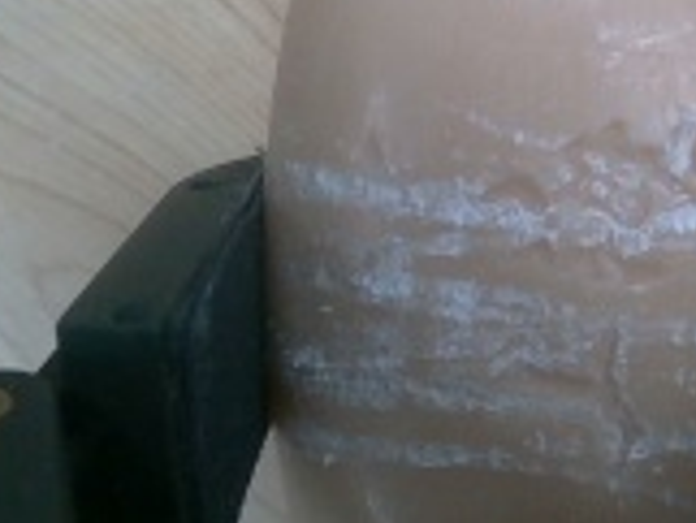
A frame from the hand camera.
### How far does the spot at pixel (430, 296) lie from the point of view of this shot? Tell me briefly.
73 mm.

### Taking the spot at pixel (209, 231) as the closer one, how much farther is the spot at pixel (140, 19)? Tell me briefly.
Around 61 mm, I think.

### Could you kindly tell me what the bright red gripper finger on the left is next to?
A tan object, but the finger is dark, not red.

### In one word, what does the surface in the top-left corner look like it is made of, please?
Wood

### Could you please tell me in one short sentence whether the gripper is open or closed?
Only one finger is in view, so I can't tell for certain.

### Along the viewing direction, how far away is the spot located at (564, 66)? Tell me briefly.
67 mm or so.

